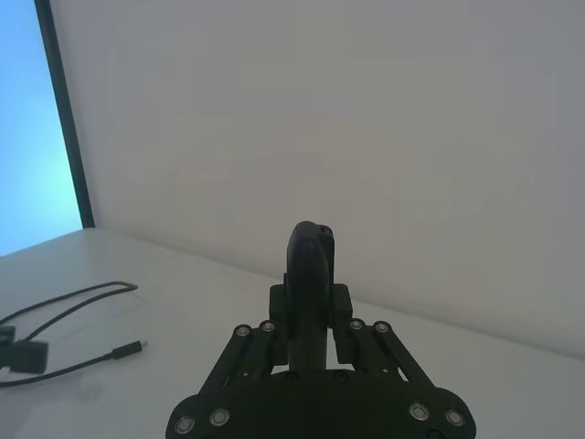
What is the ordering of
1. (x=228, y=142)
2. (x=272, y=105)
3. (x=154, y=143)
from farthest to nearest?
(x=154, y=143) → (x=228, y=142) → (x=272, y=105)

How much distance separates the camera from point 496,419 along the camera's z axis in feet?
1.002

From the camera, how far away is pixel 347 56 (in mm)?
430

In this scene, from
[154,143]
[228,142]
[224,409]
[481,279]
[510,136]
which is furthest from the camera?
[154,143]

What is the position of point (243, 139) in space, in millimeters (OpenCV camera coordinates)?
(-75, -119, 535)

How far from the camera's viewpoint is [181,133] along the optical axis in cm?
59.0

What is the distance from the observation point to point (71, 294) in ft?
1.612

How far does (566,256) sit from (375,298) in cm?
22.9

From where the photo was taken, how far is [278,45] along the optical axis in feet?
1.534

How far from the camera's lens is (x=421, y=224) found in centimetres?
44.6

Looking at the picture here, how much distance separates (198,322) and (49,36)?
2.043 feet

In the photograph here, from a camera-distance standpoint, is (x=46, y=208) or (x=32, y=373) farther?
(x=46, y=208)

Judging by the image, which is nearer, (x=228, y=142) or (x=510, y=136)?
(x=510, y=136)

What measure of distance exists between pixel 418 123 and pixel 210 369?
0.348m

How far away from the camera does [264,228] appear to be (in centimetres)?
56.5

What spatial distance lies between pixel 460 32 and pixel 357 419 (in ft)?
1.308

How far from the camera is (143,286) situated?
20.43 inches

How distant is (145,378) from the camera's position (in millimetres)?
347

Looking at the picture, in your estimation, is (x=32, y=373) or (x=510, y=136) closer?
(x=32, y=373)

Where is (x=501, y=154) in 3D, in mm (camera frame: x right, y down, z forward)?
(221, -70, 381)

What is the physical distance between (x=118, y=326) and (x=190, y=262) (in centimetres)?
18.7

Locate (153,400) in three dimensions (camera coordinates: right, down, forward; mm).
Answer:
(-127, 162, 320)

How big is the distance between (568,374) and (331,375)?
1.235 feet
